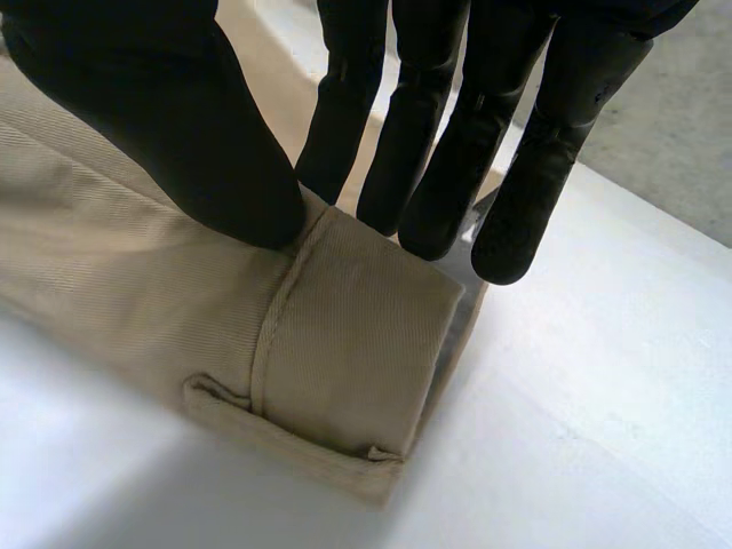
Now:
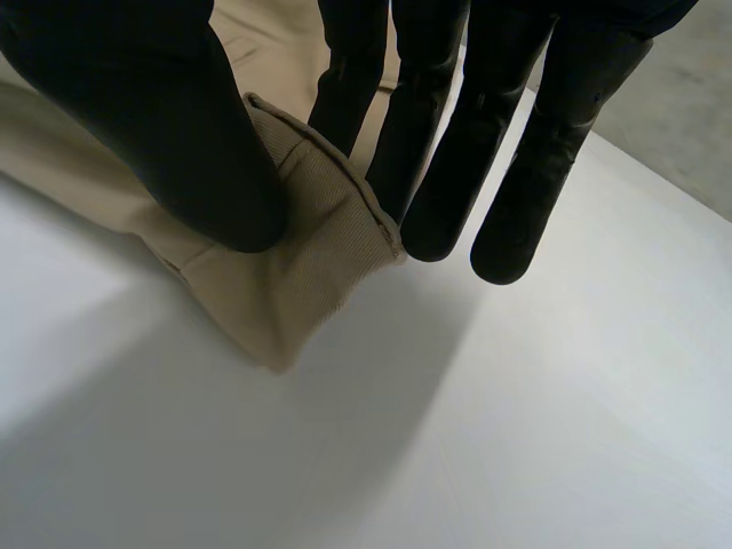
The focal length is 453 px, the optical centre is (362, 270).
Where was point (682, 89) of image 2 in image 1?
out of view
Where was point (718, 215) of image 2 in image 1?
out of view
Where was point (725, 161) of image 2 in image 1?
out of view
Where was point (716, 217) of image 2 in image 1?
out of view
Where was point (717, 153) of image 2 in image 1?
out of view
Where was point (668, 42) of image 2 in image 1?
out of view
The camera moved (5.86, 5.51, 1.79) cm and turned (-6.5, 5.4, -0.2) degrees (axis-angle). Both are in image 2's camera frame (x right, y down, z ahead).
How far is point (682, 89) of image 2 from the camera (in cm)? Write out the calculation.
Match in image 1: out of view, so can't triangulate
Depth by eye ~ 55.2 cm
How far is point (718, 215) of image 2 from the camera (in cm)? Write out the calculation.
Match in image 1: out of view, so can't triangulate
Depth by eye ~ 58.4 cm
